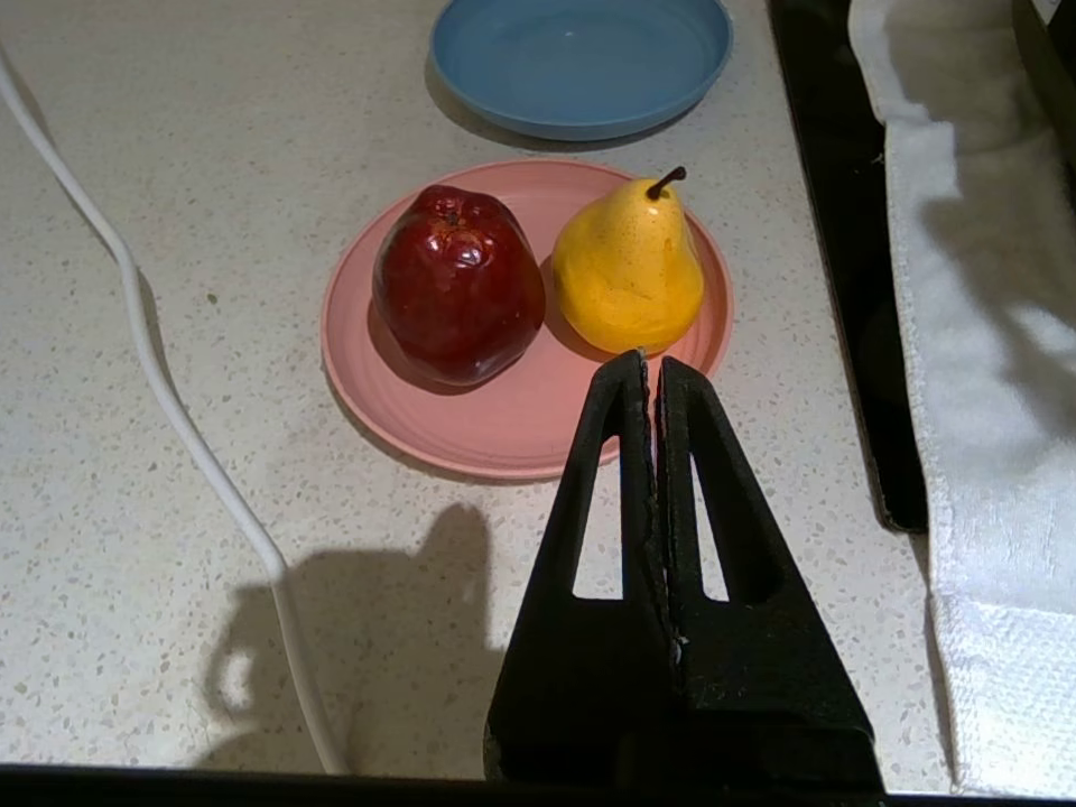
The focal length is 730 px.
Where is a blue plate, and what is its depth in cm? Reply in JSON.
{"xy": [566, 68], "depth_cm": 49.8}
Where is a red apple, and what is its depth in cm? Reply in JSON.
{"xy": [457, 272], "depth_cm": 29.6}
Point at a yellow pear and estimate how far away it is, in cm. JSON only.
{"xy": [627, 261], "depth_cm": 31.2}
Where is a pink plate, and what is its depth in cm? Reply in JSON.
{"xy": [492, 429], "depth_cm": 34.4}
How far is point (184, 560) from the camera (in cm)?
31.6
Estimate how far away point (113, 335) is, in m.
0.381
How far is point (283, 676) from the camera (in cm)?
29.1
